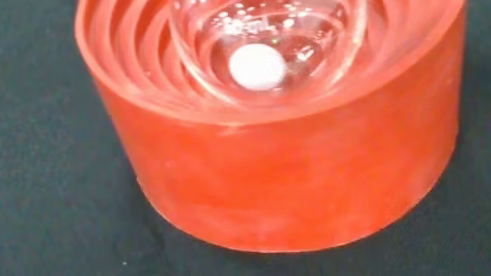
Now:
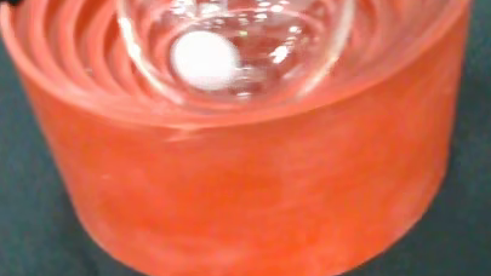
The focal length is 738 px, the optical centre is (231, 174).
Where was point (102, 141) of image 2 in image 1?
[169, 136]
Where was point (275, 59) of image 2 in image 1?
[307, 61]
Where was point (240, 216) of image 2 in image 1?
[281, 192]
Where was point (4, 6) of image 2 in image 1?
[77, 21]
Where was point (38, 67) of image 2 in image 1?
[108, 73]
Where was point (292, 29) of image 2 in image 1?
[316, 31]
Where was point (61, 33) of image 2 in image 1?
[123, 42]
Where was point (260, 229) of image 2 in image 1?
[297, 202]
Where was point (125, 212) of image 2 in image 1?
[187, 191]
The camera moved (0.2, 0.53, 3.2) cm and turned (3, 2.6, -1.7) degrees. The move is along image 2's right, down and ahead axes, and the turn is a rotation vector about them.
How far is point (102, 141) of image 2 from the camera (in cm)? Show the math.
Match in image 1: (169, 136)
Lens distortion: small
With the camera's turn undone = (169, 136) rotated by (-3, -2.6, 1.7) degrees = (136, 172)
Shift in x = 136 − 102 = 34 px
Pixels from centre = 136 − 231 = -95 px
Depth = (focal length × move right − pixels from centre × move ahead) / shift = (738 × 0.2 − (-95) × 3.2) / 34 = (147.6 − (-304)) / 34 = 451.6 / 34 = 13.3 cm
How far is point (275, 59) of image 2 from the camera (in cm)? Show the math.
Match in image 1: (307, 61)
Lens distortion: small
With the camera's turn undone = (307, 61) rotated by (-3, -2.6, 1.7) degrees = (276, 102)
Shift in y = 102 − 59 = 43 px
Pixels from centre = 102 − 174 = -72 px
Depth = (focal length × move down − pixels from centre × move ahead) / shift = (738 × 0.53 − (-72) × 3.2) / 43 = (391.14 − (-230.4)) / 43 = 621.54 / 43 = 14.5 cm
